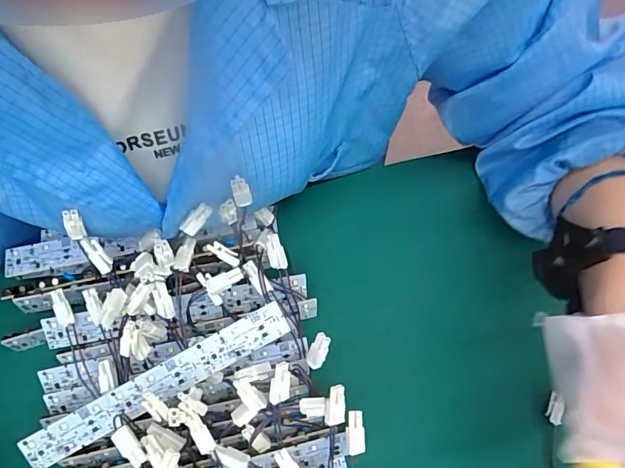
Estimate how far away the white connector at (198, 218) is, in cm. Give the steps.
Edges: (207, 205), (185, 235)
True span: about 2.4 cm
Apparent span = sqrt((207 - 185)^2 + (235 - 205)^2) = 37 px
Focal length: about 460 px
Distance = focal length * true span / apparent span = 460 * 2.4 / 37 = 29.8 cm
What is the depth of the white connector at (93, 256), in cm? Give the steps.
Edges: (84, 238), (110, 273)
True span: about 2.8 cm
Apparent span = sqrt((110 - 84)^2 + (273 - 238)^2) = 44 px
Distance = focal length * true span / apparent span = 460 * 2.8 / 44 = 29.3 cm
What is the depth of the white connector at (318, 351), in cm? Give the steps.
Edges: (324, 333), (311, 369)
True span: about 2.5 cm
Apparent span = sqrt((324 - 311)^2 + (369 - 333)^2) = 38 px
Distance = focal length * true span / apparent span = 460 * 2.5 / 38 = 30.3 cm
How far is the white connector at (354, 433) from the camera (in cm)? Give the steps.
Edges: (354, 410), (356, 455)
True span: about 2.9 cm
Apparent span = sqrt((356 - 354)^2 + (455 - 410)^2) = 45 px
Distance = focal length * true span / apparent span = 460 * 2.9 / 45 = 29.6 cm
